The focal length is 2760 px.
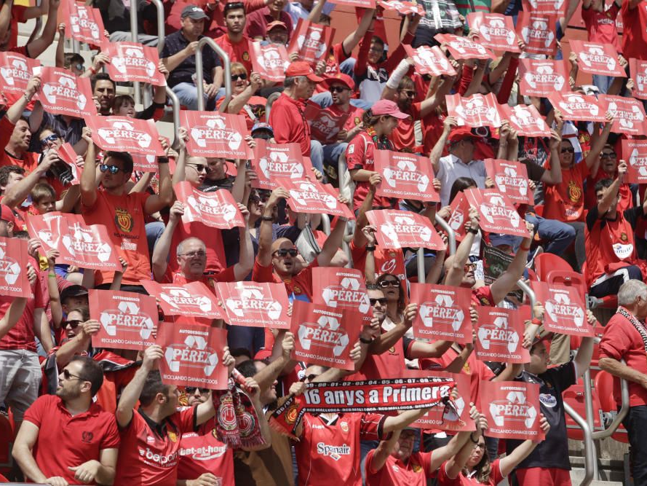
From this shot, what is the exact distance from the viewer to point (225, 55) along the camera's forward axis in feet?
71.0

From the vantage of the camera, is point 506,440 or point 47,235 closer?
point 47,235

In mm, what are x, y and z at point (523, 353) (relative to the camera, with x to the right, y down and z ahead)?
(1345, 744, 18569)

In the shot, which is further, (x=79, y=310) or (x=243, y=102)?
(x=243, y=102)

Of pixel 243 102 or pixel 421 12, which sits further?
pixel 421 12

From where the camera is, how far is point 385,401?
16143 millimetres

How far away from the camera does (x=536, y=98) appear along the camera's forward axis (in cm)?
2642

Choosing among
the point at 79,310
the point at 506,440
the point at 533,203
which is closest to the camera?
the point at 79,310

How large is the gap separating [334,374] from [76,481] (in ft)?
9.65

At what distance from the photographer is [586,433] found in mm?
18821

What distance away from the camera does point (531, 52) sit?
2718cm

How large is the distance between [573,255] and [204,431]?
9491mm

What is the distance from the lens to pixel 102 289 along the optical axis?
16.1 metres

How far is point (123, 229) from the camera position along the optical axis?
18.0 metres

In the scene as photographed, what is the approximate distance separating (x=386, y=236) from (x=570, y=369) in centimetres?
162

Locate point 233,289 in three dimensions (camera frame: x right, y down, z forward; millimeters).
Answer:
(-540, 281, 16654)

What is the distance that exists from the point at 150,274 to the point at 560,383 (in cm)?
313

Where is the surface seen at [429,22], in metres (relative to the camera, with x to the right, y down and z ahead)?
(1.06, -2.22, 27.86)

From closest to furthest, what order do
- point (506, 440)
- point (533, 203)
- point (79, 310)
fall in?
point (79, 310) < point (506, 440) < point (533, 203)

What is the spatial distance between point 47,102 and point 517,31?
9.11 m

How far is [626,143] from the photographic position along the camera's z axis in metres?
25.4

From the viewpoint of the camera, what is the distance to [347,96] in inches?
939

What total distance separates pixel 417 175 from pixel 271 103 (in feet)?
9.93
